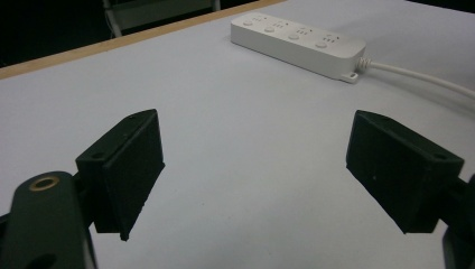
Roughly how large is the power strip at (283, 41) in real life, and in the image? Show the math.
Real span ~ 19.9 cm
Edges: (231, 28), (357, 61)
Apparent span = sqrt((357 - 231)**2 + (61 - 28)**2) = 130 px
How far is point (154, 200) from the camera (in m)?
0.20
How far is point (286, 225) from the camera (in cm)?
18.3
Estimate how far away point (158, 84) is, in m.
0.33
